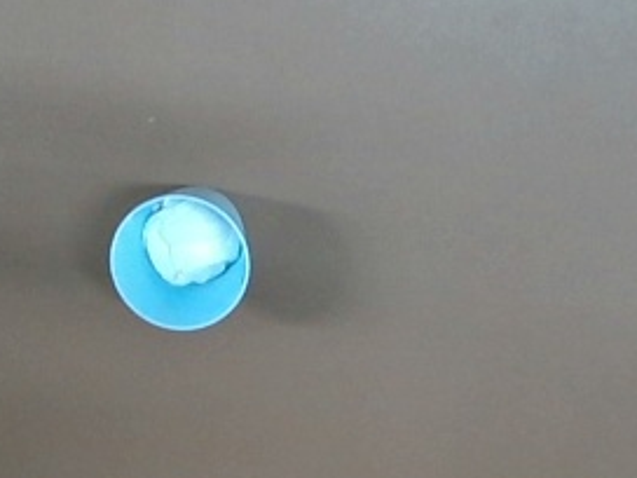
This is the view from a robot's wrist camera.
| camera-to-spot at pixel [50, 436] distance | 61.9 centimeters |
| the spot at pixel [483, 282] observed depth | 58.4 centimeters |
| lens-to-spot at pixel [326, 167] distance | 56.9 centimeters |
| viewer distance to the spot at pixel [532, 383] | 60.0 centimeters |
| the spot at pixel [284, 298] z distance from camera | 59.1 centimeters |
| camera depth of the spot at pixel [8, 324] | 60.0 centimeters |
| straight-line distance the spot at pixel [284, 298] to the spot at pixel [50, 436] | 19.2 centimeters |
